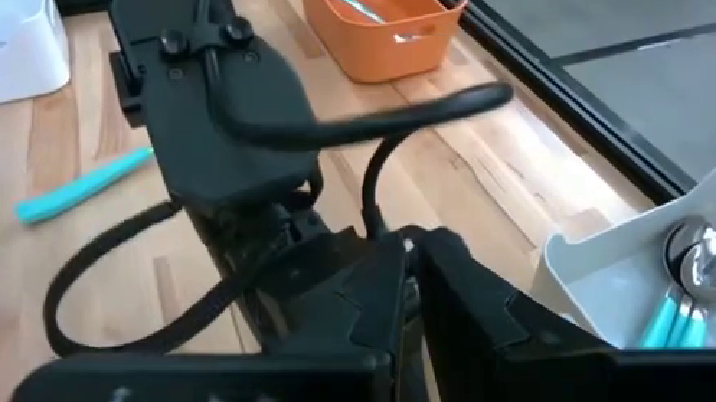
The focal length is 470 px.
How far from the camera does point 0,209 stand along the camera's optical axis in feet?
1.262

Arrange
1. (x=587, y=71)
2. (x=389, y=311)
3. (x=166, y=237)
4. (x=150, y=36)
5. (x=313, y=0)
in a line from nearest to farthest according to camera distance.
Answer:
(x=389, y=311) → (x=150, y=36) → (x=166, y=237) → (x=313, y=0) → (x=587, y=71)

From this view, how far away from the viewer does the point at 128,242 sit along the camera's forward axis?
366mm

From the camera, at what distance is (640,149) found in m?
0.419

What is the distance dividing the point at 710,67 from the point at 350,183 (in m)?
2.344

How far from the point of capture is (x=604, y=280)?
342 millimetres

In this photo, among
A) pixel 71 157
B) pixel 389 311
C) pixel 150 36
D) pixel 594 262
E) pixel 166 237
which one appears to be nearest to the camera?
pixel 389 311

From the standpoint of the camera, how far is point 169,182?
0.522 ft

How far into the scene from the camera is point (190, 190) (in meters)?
0.161

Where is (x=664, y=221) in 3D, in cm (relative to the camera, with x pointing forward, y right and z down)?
(33.7, 22.7, 1.5)

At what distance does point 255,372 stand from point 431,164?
39.9cm

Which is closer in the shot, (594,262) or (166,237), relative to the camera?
(594,262)

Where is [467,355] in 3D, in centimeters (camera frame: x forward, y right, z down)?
(7.3, 1.7, 2.4)

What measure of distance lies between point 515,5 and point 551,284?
2.439m

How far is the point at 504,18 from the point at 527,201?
84.53 inches

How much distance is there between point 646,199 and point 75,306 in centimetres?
45.9

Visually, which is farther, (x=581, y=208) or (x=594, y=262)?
(x=581, y=208)

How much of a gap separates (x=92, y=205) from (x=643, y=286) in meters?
0.434

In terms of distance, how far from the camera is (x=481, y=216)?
0.387 m

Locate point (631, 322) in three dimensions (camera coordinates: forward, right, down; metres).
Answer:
(0.321, 0.190, 0.084)

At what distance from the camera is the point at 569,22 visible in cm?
223.3

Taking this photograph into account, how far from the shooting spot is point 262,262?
0.202 m
